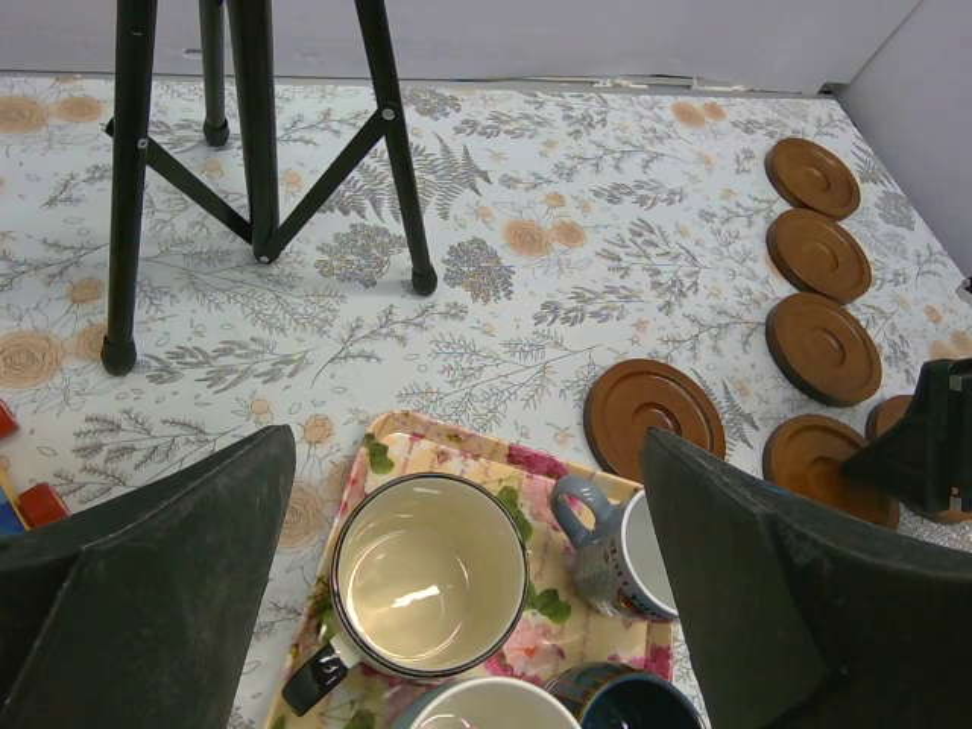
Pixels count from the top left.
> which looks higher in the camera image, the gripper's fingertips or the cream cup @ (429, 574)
The gripper's fingertips.
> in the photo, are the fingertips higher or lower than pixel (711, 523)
Higher.
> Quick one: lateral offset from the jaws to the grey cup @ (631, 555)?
7.9 cm right.
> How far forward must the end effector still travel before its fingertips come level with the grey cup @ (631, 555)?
Approximately 3.6 cm.
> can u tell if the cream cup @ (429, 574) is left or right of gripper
Left.
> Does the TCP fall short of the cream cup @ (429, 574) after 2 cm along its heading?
Yes.
